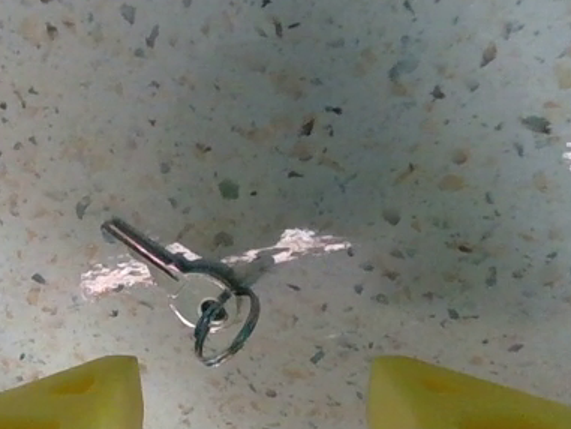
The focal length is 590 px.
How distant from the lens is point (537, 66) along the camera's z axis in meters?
0.09

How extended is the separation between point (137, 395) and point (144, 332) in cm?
2.8

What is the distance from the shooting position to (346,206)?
10.1 centimetres

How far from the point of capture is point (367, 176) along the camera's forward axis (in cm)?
9.8

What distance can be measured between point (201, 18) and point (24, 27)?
3.1 centimetres

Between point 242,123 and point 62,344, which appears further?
point 62,344

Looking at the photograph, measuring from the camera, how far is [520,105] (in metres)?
0.09

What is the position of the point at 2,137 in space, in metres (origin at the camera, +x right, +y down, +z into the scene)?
(-0.052, -0.014, 0.104)

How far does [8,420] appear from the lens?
7.2 centimetres

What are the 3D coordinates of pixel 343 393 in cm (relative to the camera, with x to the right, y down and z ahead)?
(1.1, 3.5, 12.1)

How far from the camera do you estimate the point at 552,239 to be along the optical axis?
0.326 ft

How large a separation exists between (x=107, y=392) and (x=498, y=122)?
0.07m

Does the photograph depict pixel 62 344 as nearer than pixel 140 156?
No

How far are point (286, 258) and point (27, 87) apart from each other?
0.180ft

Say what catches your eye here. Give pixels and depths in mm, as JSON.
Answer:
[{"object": "key", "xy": [144, 248], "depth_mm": 110}]

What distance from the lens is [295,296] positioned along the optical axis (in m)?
0.11

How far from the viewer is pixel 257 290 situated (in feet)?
0.37

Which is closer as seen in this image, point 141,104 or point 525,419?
point 525,419
